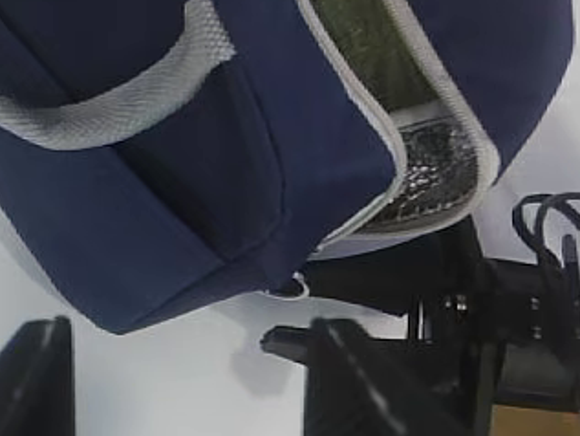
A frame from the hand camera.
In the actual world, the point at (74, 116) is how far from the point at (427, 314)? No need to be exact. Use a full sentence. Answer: As the crow flies, the point at (74, 116) to the point at (427, 314) is 176 millimeters.
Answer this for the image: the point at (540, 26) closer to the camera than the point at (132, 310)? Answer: yes
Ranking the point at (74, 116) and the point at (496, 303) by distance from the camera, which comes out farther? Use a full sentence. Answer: Of the two, the point at (74, 116) and the point at (496, 303), the farther is the point at (496, 303).
